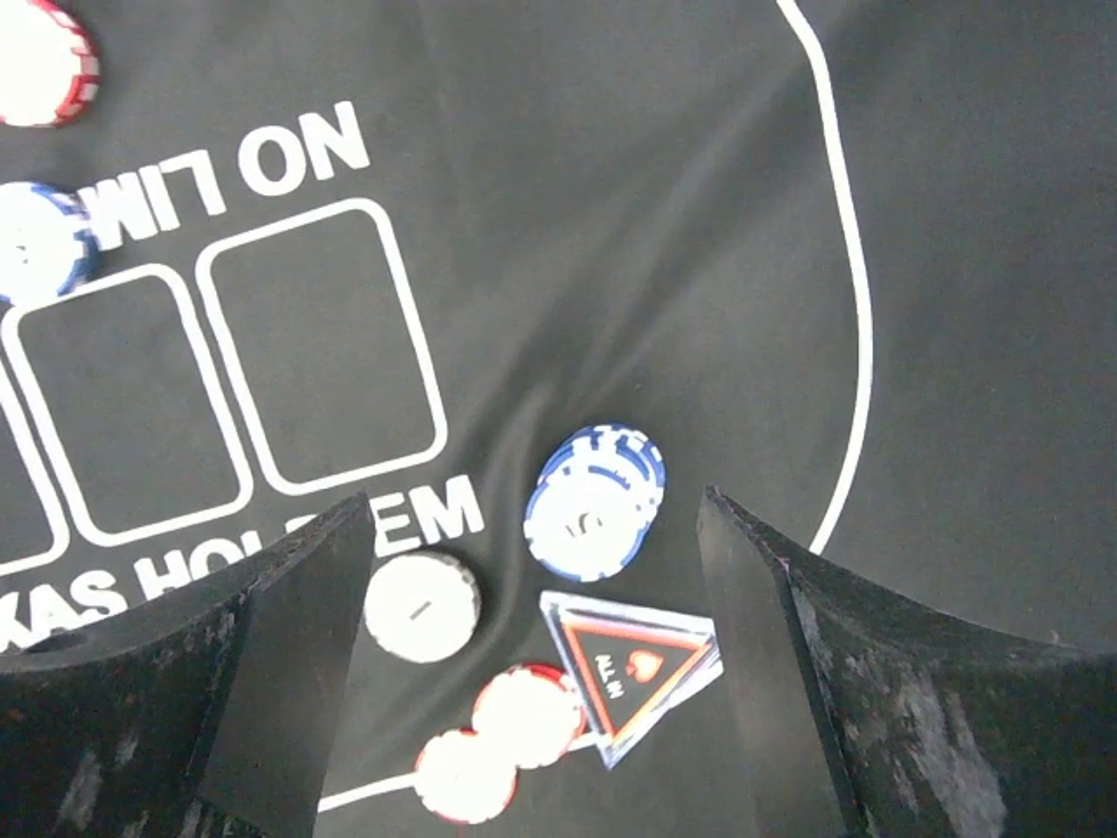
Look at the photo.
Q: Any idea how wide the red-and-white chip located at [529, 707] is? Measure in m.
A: Approx. 0.039 m.
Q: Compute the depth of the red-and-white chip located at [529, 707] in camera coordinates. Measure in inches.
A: Approx. 10.1 in.
